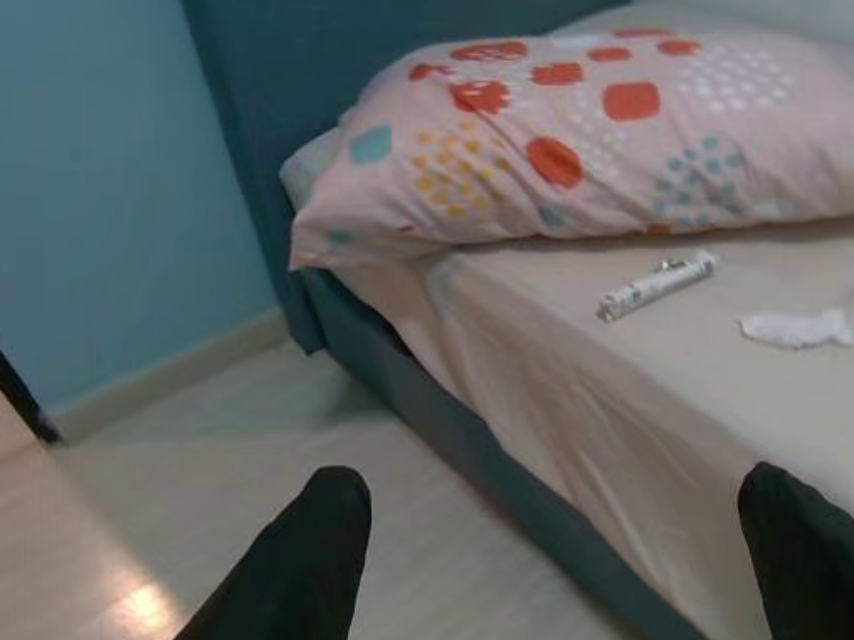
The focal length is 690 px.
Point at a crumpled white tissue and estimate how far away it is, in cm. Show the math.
Location: (796, 328)
Endpoints: (742, 334), (849, 326)
Apparent size = sqrt((849 - 742)^2 + (334 - 326)^2) = 107 px
Physical size: about 10.3 cm
Depth = focal length * physical size / apparent size = 690 * 10.3 / 107 = 66.4 cm
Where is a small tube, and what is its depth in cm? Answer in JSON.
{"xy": [656, 288], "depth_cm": 70.4}
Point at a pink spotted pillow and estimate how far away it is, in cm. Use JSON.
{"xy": [600, 141], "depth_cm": 70.8}
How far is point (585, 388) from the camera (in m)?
0.71
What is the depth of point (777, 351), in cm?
62.5
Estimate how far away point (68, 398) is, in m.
1.19
